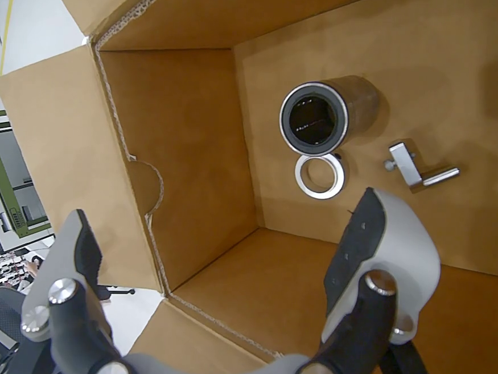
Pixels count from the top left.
1. I'm about to grab the cylinder. How wide is it in millimetres?
around 45 millimeters
2. Work out how far the cylinder is from the camera's viewpoint. Use millimetres.
around 198 millimeters
